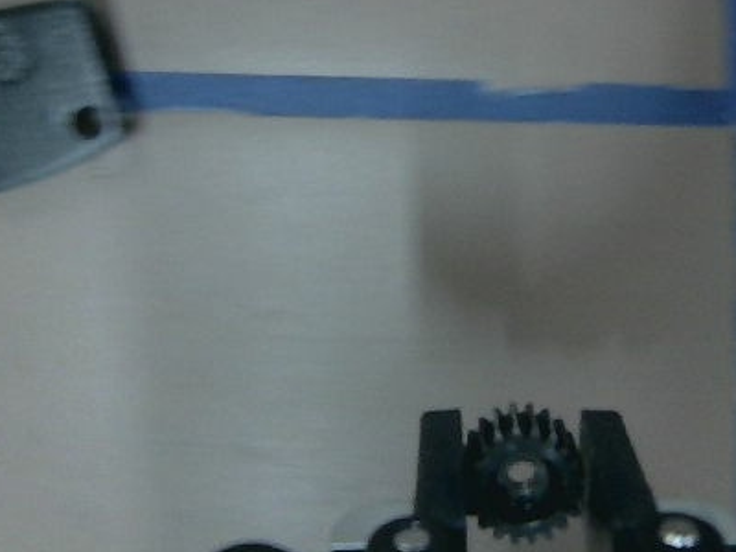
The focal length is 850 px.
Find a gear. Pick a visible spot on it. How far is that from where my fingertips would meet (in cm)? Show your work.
Where the fingertips would meet: pixel (520, 464), depth: about 16.0 cm
Gear: pixel (525, 471), depth: about 13.7 cm
Ahead = object depth - fingertip depth = 13.7 - 16.0 = -2.3 cm
Right of the fingertips: about -0.1 cm
Down from the fingertips: about -0.7 cm
Straight-line distance = sqrt(ahead^2 + right^2 + down^2) = sqrt((-2.3)^2 + (-0.1)^2 + (-0.7)^2) = 2.4 cm
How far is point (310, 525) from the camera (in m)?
0.22
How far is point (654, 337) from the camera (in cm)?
21.2
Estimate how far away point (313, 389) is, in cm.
21.7
